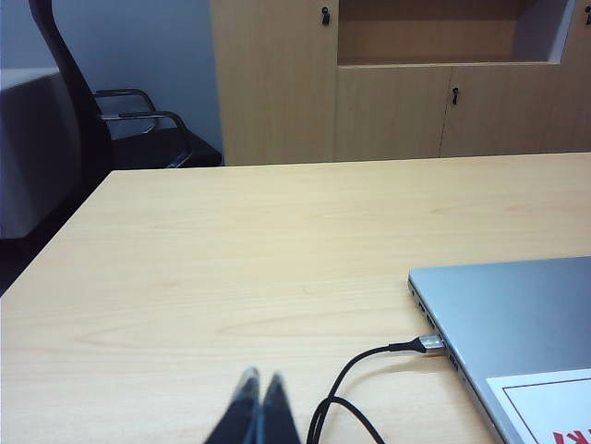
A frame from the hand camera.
[request] Next: the spot at 513,49 or the spot at 145,331, which is closer to the camera?
(A) the spot at 145,331 (B) the spot at 513,49
[reply] (A)
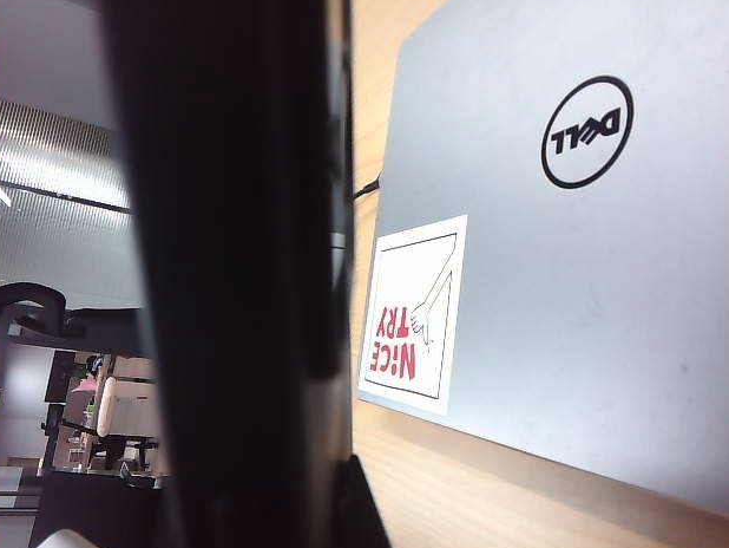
[request] Next: the spot at 446,347 or the spot at 362,148, which is closer to the camera?
(A) the spot at 446,347 (B) the spot at 362,148
[reply] (A)
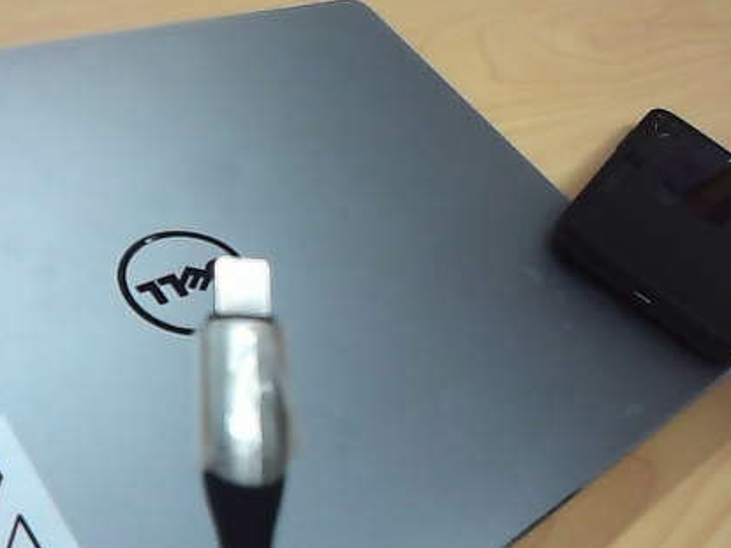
[request] Next: the spot at 310,369 or the spot at 657,272, which is closer to the camera?
(A) the spot at 657,272 (B) the spot at 310,369
[reply] (B)
